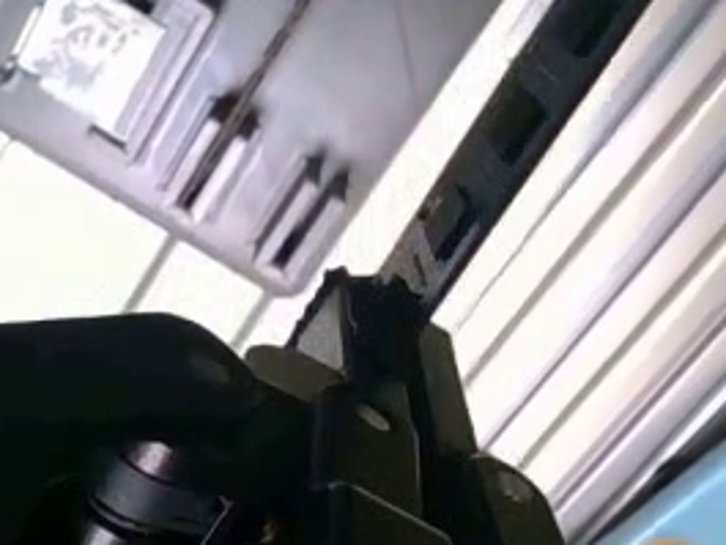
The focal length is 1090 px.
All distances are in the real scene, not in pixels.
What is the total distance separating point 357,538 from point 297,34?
28.0 cm

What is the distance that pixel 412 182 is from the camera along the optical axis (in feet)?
1.22

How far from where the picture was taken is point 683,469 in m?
0.41

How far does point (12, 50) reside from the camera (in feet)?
1.13

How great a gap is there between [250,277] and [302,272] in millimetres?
18

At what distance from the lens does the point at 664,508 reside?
0.39 meters

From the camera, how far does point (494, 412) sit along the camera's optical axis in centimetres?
40.7

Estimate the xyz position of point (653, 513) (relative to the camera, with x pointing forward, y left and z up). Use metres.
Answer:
(0.388, -0.106, -0.088)

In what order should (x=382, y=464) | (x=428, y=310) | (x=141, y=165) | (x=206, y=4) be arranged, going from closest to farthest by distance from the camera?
(x=382, y=464)
(x=428, y=310)
(x=206, y=4)
(x=141, y=165)

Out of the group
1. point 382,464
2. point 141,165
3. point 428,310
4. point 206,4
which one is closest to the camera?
point 382,464

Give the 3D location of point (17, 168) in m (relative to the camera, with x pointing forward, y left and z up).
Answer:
(0.373, 0.117, 0.035)

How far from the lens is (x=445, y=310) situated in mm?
391

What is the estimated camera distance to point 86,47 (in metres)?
0.34

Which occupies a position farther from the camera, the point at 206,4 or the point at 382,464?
the point at 206,4

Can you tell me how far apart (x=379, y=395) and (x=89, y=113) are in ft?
0.81

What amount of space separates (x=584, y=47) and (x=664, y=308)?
26.1cm

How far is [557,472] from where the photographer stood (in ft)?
1.36

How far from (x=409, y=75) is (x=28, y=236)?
143mm

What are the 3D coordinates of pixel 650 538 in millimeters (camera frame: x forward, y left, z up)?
(388, -105, -97)

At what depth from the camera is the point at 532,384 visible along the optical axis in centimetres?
40.2

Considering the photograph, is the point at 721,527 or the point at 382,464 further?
the point at 721,527
